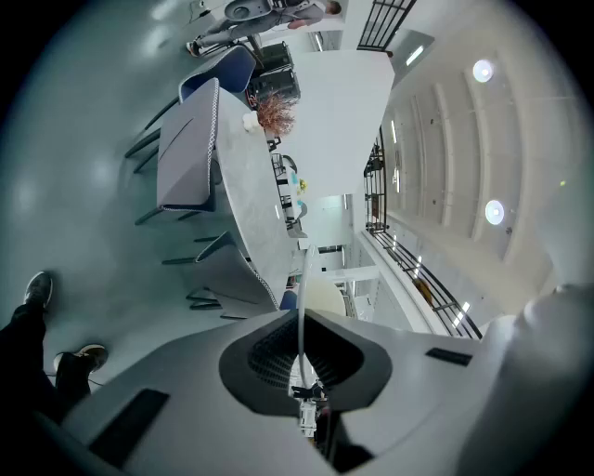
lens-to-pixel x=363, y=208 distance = 478 centimetres
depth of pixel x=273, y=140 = 153 centimetres
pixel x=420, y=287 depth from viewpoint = 261 centimetres
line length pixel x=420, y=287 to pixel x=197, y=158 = 414 centimetres
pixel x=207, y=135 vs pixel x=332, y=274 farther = Pixel x=332, y=274
